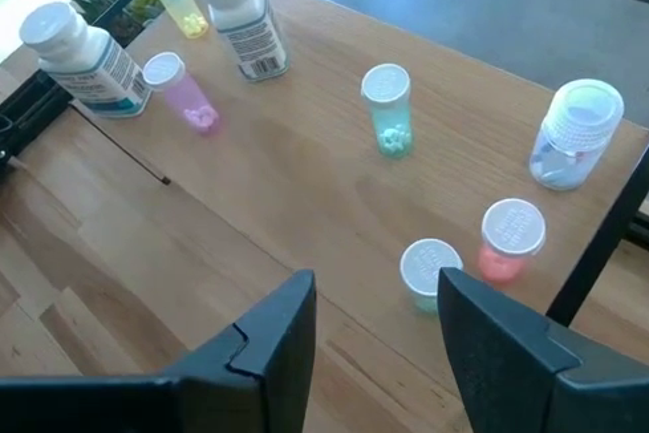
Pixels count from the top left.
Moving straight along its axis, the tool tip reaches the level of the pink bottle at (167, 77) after 188 mm.
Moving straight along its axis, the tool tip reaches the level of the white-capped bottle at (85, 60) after 217 mm.
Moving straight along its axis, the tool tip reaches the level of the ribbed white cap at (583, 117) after 111 mm.
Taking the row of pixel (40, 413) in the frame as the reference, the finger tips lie above it.
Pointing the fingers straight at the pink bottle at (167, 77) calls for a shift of 121 mm left and 40 mm up.
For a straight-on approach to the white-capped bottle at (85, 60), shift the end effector 188 mm left and 51 mm up.
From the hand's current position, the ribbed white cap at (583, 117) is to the right.
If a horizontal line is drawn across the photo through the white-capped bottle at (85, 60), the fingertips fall below it.
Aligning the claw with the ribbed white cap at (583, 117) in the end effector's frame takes 104 mm right and 27 mm up.
